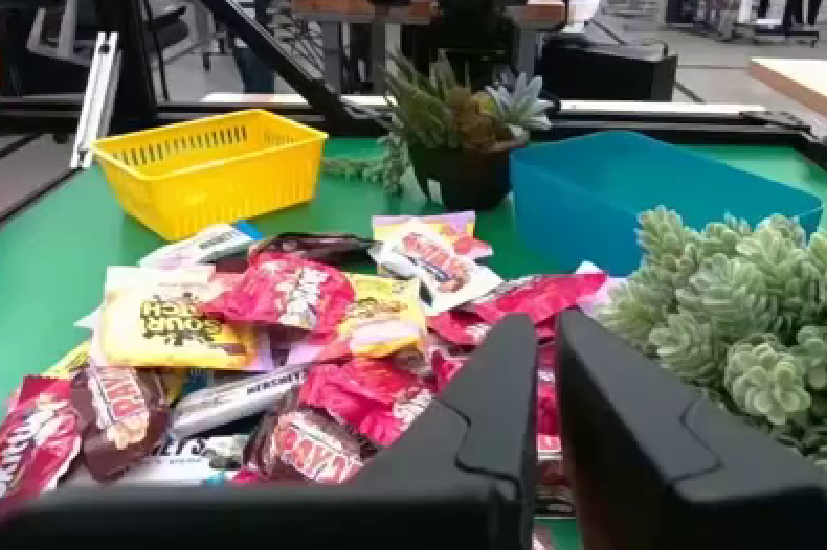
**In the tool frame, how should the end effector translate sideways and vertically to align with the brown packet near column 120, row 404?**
16.0 cm left and 11.1 cm down

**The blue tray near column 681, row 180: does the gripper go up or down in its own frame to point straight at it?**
down

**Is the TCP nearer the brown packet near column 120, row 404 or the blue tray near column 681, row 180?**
brown packet

